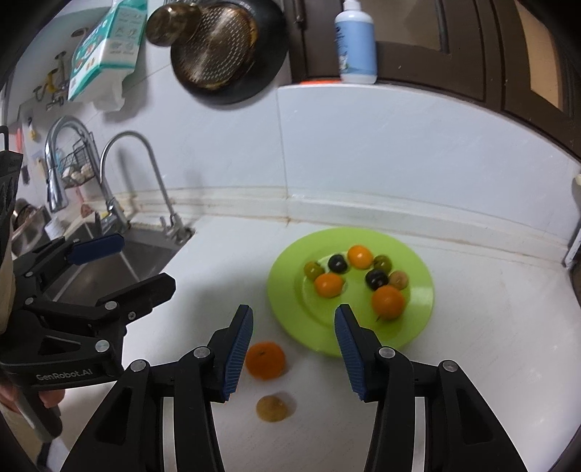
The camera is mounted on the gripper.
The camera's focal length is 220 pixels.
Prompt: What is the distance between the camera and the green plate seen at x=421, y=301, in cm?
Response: 23.9 cm

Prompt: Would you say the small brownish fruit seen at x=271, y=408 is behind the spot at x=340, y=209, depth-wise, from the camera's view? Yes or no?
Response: no

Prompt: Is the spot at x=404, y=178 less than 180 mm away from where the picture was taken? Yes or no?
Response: no

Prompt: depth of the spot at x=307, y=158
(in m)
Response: 0.354 m

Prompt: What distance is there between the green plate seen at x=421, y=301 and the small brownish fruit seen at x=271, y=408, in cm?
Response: 20.7 cm

